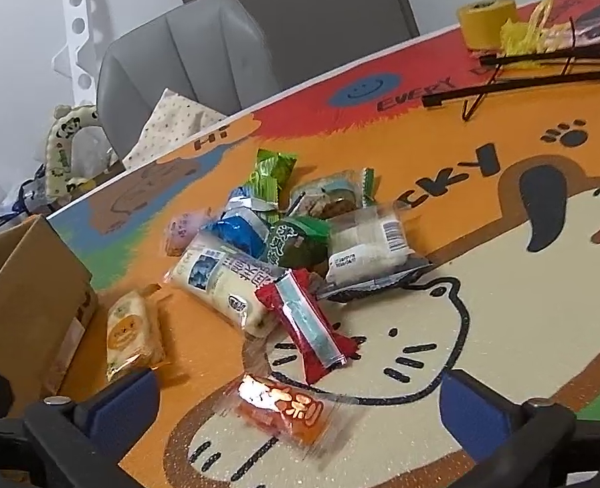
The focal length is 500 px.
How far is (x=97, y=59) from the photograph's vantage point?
6.070 feet

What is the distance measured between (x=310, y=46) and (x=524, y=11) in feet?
4.962

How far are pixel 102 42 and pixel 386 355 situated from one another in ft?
6.602

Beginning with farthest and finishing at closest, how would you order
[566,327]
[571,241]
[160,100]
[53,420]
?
[160,100], [571,241], [566,327], [53,420]

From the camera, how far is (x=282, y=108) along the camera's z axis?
2.146ft

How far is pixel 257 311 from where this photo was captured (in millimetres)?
306

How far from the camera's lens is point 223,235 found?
38.9cm

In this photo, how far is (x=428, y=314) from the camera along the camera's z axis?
279mm

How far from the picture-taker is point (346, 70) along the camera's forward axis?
2.243 ft

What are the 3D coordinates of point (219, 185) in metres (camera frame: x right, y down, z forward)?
(-0.086, -0.063, 0.533)

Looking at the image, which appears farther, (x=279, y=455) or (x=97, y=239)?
(x=97, y=239)

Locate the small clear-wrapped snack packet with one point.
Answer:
[285,410]

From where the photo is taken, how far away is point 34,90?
74.32 inches

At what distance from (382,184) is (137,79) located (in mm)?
976

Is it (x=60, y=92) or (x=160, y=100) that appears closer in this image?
(x=160, y=100)

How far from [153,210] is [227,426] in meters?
0.342

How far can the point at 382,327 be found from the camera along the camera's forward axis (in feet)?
0.937

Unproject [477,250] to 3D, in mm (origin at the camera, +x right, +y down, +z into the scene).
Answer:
(112, 3, 304)
